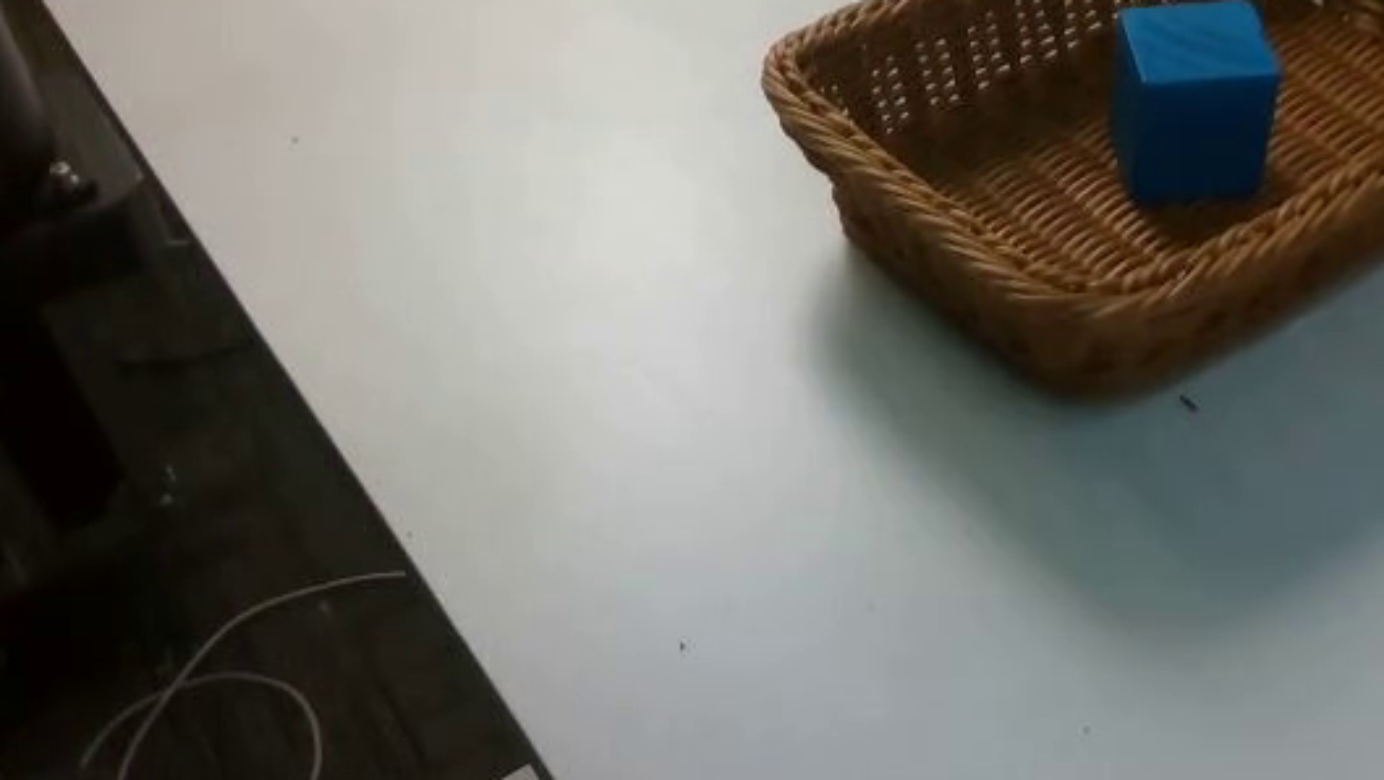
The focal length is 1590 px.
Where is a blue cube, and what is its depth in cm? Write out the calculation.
Location: (1199, 74)
Edge pixels: (1196, 3), (1196, 197)
Size in pixels = 197 - 3 = 194 px
Real size ≈ 7.0 cm
Distance = focal length * real size / size in pixels = 1590 * 7.0 / 194 = 57.4 cm
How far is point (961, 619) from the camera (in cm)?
48.4
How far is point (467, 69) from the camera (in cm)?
69.7
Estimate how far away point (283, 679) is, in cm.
147.3
